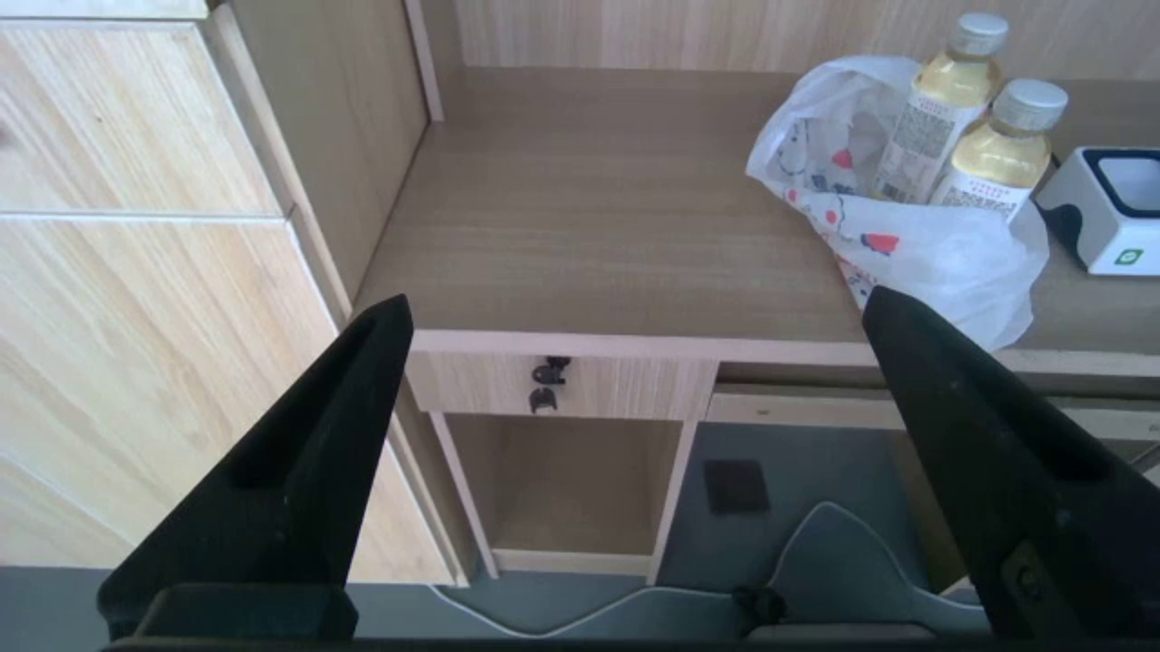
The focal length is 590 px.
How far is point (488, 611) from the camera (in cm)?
97.7
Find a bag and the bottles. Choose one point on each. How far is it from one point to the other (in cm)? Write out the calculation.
Bag: pixel (908, 236), depth: about 42.8 cm
Bottles: pixel (1005, 154), depth: about 41.3 cm
Difference across the image: about 8.1 cm
Depth difference = 42.8 - 41.3 = 1.5 cm
Total distance = sqrt(difference across the image^2 + depth difference^2) = sqrt(8.1^2 + 1.5^2) = 8.2 cm
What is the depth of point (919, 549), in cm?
104.1
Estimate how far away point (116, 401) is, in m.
0.549
